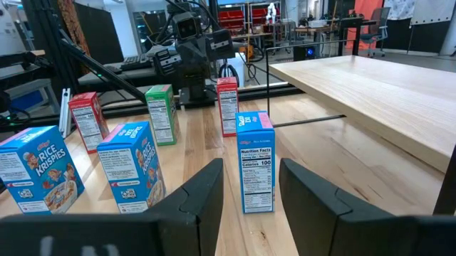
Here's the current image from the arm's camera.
how long the green box @ (159, 95) is? Give it in cm.
13.3
Quick check: width of the green box @ (159, 95)? Give it in cm.
5.7
From the red box @ (83, 104), how far is the green box @ (159, 95)? Give it in cm.
16.5
